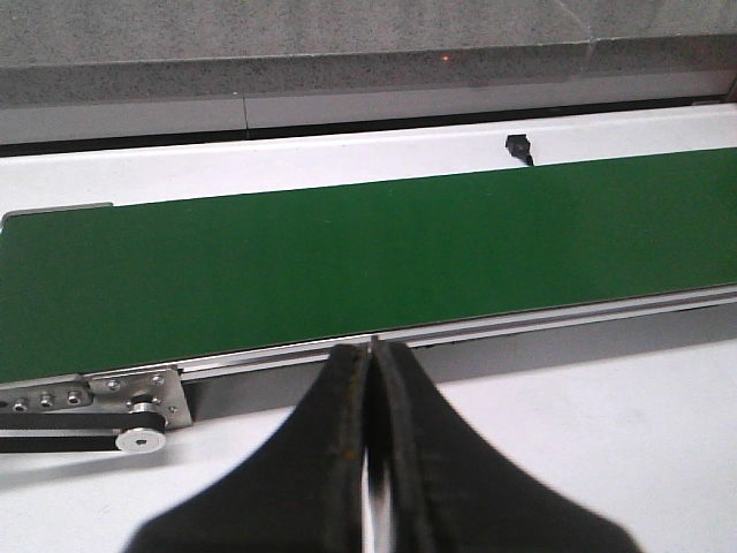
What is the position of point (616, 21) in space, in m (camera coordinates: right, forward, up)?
(0.278, 0.640, 0.258)

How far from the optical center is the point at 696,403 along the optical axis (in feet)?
1.323

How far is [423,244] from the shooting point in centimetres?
41.1

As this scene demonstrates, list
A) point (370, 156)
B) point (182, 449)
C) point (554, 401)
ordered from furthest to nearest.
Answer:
point (370, 156) > point (554, 401) > point (182, 449)

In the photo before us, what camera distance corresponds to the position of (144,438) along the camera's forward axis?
13.25 inches

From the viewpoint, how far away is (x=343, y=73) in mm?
577

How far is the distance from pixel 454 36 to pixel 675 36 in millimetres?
244

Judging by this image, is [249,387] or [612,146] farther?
[612,146]

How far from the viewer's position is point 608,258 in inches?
15.95

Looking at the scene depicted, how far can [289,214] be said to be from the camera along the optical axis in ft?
1.409

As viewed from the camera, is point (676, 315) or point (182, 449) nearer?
point (182, 449)

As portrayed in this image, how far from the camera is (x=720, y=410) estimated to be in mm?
399

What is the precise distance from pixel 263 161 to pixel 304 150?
48 millimetres

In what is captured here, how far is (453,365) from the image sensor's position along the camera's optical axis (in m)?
0.423

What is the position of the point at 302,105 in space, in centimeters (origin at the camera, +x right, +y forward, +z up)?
(-7.2, 60.9, 15.7)

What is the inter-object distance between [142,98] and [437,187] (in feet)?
1.038

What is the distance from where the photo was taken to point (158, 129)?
0.600 metres

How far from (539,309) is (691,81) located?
47.5 centimetres

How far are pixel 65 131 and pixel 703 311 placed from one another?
24.38 inches

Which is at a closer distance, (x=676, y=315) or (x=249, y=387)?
(x=249, y=387)

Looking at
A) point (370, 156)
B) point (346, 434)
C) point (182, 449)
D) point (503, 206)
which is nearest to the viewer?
point (346, 434)

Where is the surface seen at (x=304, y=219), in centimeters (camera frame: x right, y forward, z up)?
(-4.9, 42.7, 2.4)

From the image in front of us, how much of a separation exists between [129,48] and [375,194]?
11.67 inches
